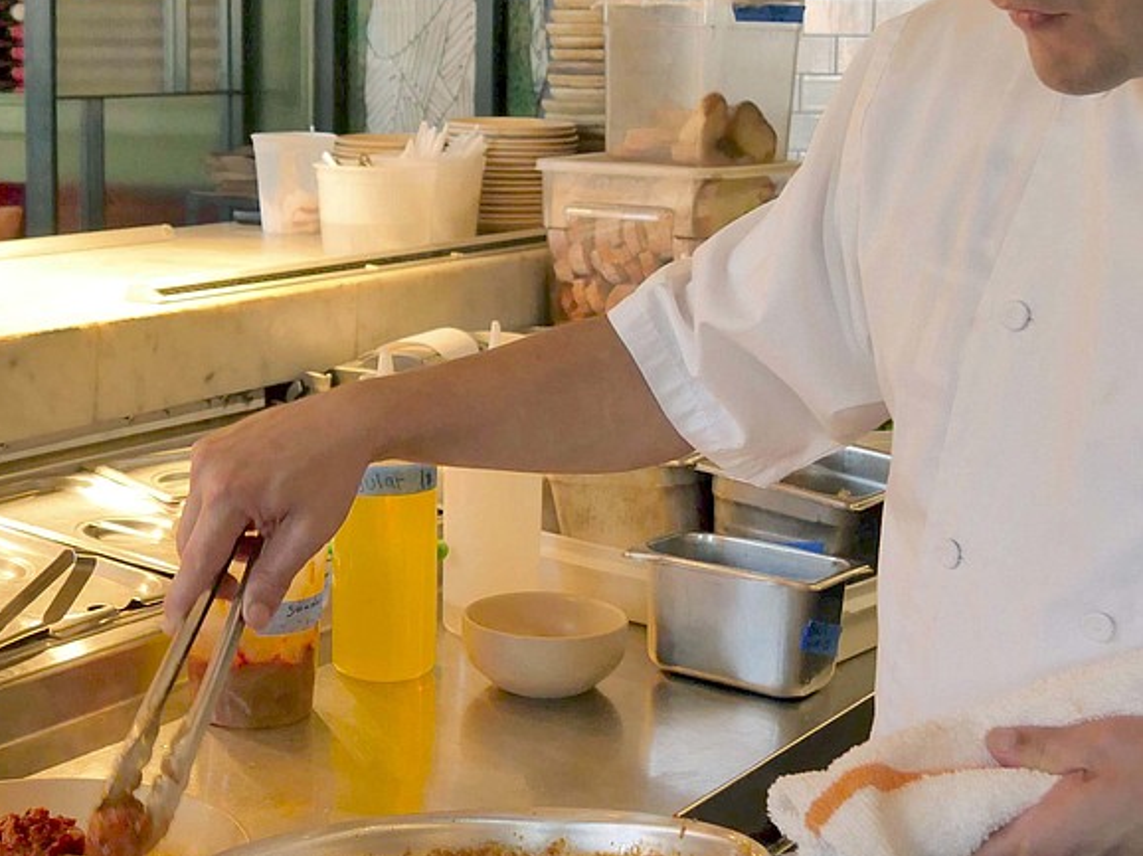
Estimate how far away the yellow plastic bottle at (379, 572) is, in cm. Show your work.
Opposite edges: (387, 463), (383, 684)
True size ≈ 23.0 cm
Apparent size = √((387 - 383)² + (684 - 463)²) = 221 px
Focal length ≈ 1900 px
Depth = focal length · true size / apparent size = 1900 · 23.0 / 221 = 197.7 cm
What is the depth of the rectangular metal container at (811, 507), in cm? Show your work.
Opposite edges: (711, 501), (883, 501)
True size ≈ 21.6 cm
Apparent size = 883 - 711 = 172 px
Depth = focal length · true size / apparent size = 1900 · 21.6 / 172 = 238.6 cm
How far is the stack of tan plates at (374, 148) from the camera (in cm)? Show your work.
Opposite edges: (333, 148), (406, 148)
True size ≈ 14.2 cm
Apparent size = 406 - 333 = 73 px
Depth = focal length · true size / apparent size = 1900 · 14.2 / 73 = 369.6 cm
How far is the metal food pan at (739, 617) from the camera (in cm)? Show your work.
Opposite edges: (635, 556), (844, 608)
True size ≈ 22.6 cm
Apparent size = √((844 - 635)² + (608 - 556)²) = 215 px
Depth = focal length · true size / apparent size = 1900 · 22.6 / 215 = 199.7 cm
